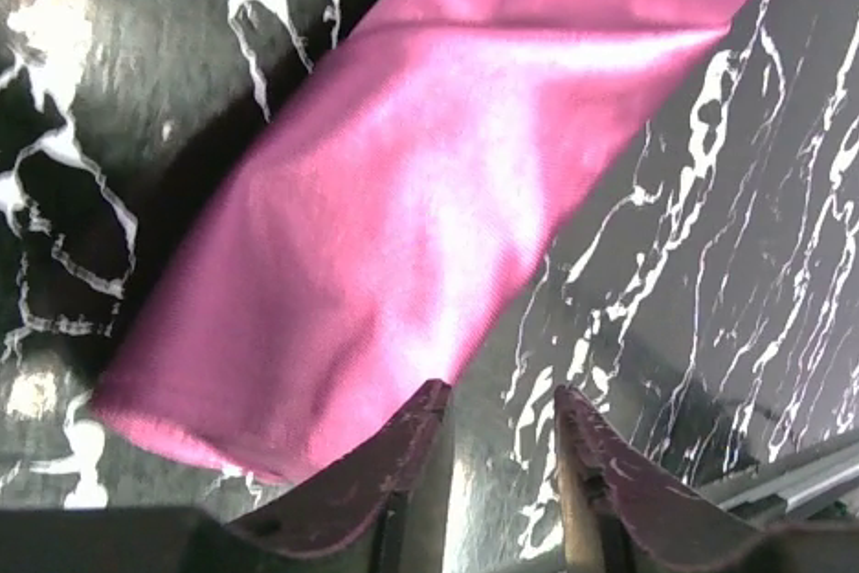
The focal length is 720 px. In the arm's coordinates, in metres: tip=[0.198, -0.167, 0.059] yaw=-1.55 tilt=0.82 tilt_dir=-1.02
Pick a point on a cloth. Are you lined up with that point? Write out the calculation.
Cloth: at (344, 272)
Going straight down, the gripper lands at: (432, 350)
Error right in the image ≈ -0.018 m
Error up in the image ≈ 0.023 m
Image right, in the arm's axes = (cos(yaw), sin(yaw)) = (cos(-1.55), sin(-1.55)) = (0.021, -1.000)
Image up, in the arm's axes = (-sin(yaw), cos(yaw)) = (1.000, 0.021)
Move = error right × image right + error up × image up = -0.018 × (0.021, -1.000) + 0.023 × (1.000, 0.021) = (0.023, 0.018) m
Goal = tip + move = (0.198, -0.167) + (0.023, 0.018) = (0.221, -0.149) m
Distance to move = √(0.023² + 0.018²) = 0.029 m
Lined up (within 0.02 m)? 0.029 ≥ 0.02, so no
